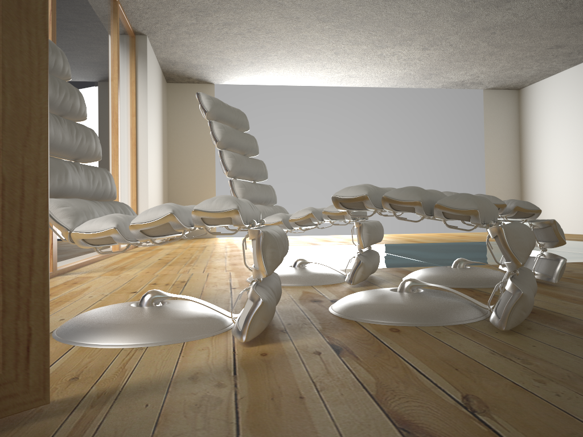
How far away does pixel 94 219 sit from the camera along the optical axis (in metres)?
1.34

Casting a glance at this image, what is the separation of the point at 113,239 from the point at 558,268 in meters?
1.91

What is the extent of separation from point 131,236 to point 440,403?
91cm

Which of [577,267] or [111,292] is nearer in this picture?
[111,292]

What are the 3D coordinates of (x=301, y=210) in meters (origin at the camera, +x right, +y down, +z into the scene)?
(0.05, 0.04, 2.40)

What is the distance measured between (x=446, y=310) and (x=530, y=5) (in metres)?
4.74

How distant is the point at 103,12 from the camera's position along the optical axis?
4352 millimetres

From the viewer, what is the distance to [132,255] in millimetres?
4539

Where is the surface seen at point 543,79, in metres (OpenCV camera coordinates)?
(4.03, -1.97, 8.07)

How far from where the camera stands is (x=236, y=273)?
2968 mm

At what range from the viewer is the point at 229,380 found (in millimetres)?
1030

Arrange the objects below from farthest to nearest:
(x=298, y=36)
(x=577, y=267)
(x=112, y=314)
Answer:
(x=298, y=36) > (x=577, y=267) > (x=112, y=314)

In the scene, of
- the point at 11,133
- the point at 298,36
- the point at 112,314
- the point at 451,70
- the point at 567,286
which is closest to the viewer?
the point at 11,133

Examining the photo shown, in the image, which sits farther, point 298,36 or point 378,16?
point 298,36

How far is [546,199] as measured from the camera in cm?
802

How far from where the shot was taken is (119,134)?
4867 millimetres

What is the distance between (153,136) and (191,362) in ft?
18.0

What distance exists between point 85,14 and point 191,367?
344 cm

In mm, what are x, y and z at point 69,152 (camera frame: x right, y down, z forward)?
(-724, -165, 1647)

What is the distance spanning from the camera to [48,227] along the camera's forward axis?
0.88 metres

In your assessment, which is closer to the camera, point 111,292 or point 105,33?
point 111,292

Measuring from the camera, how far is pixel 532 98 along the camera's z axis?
8.36 metres

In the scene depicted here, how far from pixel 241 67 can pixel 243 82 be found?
768 mm
